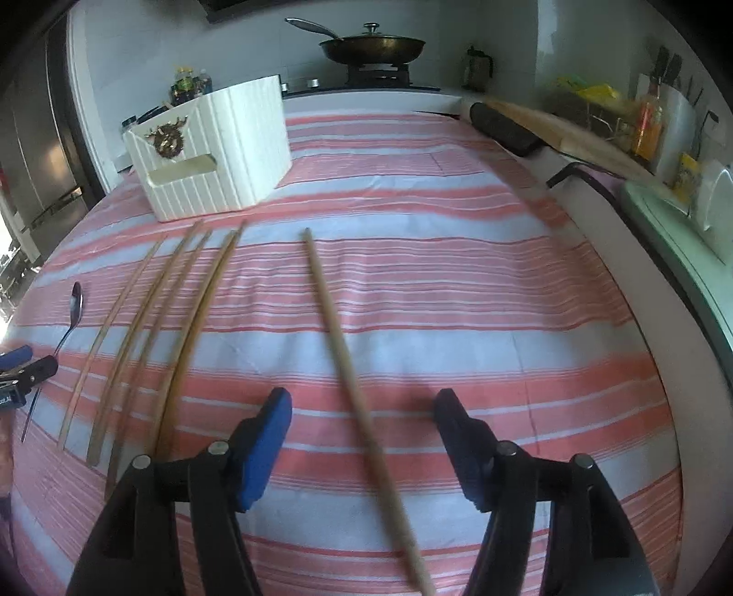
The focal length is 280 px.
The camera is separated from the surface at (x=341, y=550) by 8.3 centimetres.
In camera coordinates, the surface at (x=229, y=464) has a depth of 6.8 centimetres.
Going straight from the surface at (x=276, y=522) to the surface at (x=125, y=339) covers 16.5 centimetres.
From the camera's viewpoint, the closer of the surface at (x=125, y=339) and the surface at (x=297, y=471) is the surface at (x=297, y=471).
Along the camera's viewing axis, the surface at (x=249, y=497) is 6.5 centimetres out.
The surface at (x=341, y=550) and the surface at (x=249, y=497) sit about 5.1 centimetres from each other.
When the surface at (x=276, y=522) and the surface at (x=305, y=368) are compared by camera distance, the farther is the surface at (x=305, y=368).
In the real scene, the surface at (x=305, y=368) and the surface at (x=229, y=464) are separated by 7.3 centimetres, point to point.
